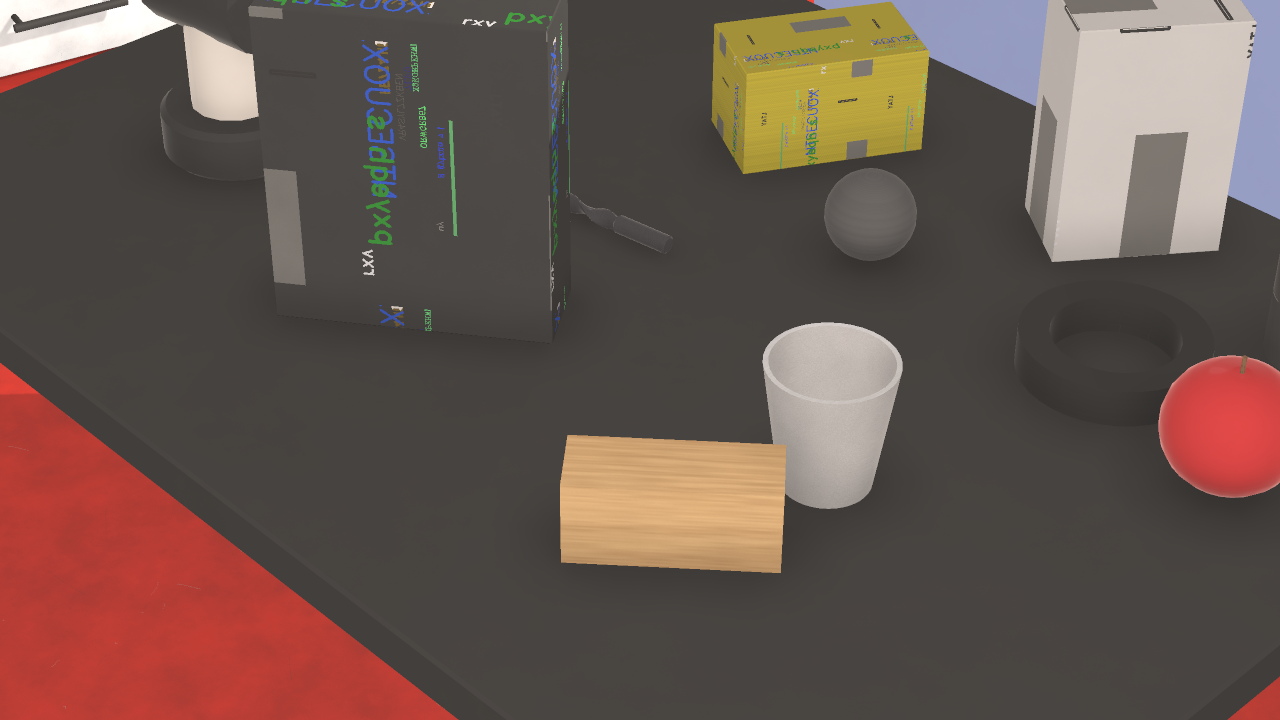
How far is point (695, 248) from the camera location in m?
1.551

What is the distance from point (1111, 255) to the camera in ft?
5.061

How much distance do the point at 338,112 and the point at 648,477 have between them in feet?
0.945

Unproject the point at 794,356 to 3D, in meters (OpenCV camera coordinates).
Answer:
(0.084, -0.002, 1.348)

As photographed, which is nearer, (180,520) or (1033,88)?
(1033,88)

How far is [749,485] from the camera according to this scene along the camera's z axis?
127.7cm

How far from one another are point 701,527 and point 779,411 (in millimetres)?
78

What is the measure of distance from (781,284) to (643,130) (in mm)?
202

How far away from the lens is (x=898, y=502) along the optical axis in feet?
4.422

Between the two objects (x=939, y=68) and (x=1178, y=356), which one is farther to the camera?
(x=939, y=68)

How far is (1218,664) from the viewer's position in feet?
4.085

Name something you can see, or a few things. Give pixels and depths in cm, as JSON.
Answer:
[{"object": "box", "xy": [818, 87], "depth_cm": 159.9}]

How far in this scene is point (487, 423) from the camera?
1403 millimetres

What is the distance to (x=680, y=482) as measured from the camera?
1.279 meters

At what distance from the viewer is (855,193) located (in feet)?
4.945

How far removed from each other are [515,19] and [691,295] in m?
0.233

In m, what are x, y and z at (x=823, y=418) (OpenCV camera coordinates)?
(0.095, 0.030, 1.296)

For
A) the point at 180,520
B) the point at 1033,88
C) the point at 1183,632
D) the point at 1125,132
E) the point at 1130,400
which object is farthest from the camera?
the point at 180,520
